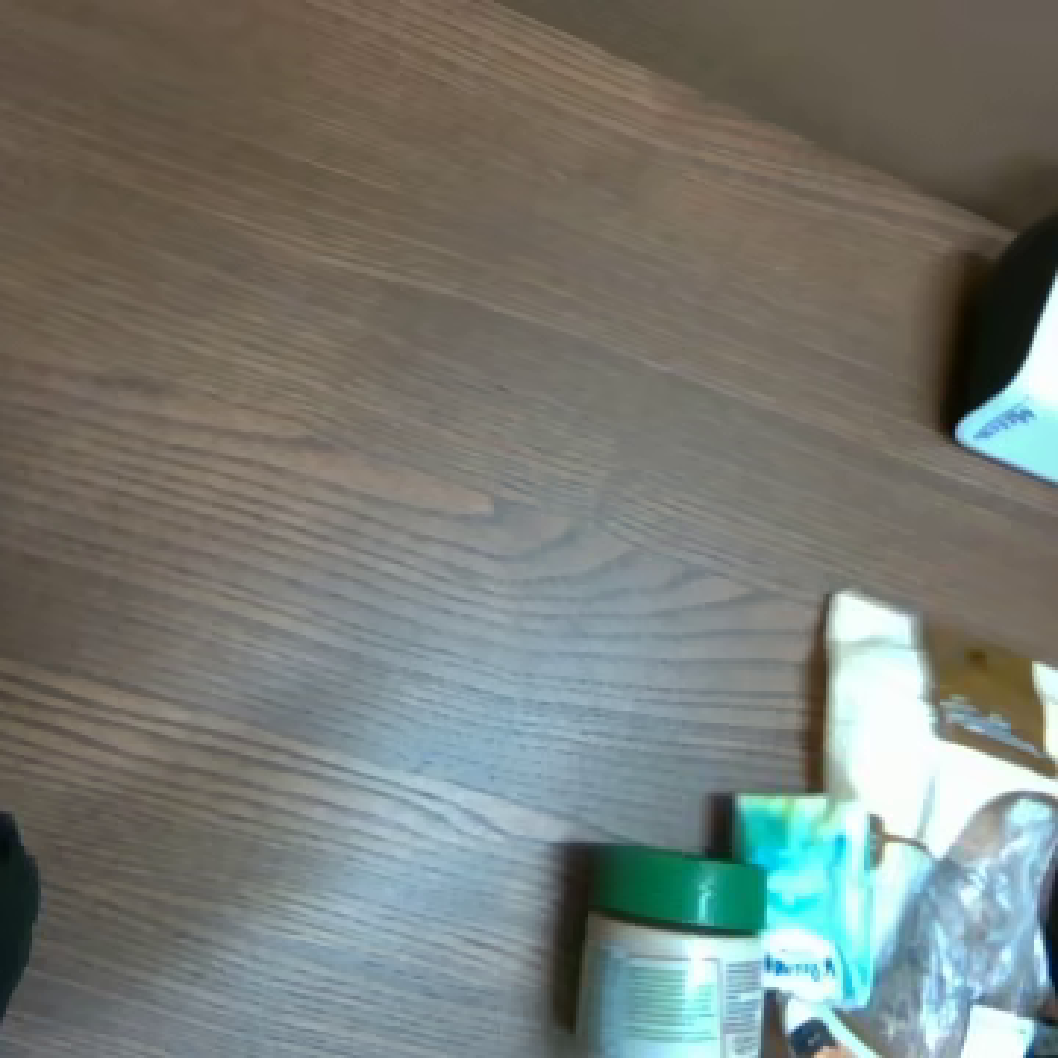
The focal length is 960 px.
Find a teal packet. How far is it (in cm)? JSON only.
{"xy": [803, 836], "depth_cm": 39.8}
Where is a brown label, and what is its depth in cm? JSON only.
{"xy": [985, 700], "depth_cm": 44.5}
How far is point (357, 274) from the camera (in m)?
0.432
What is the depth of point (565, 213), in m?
0.468
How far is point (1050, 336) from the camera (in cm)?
44.3
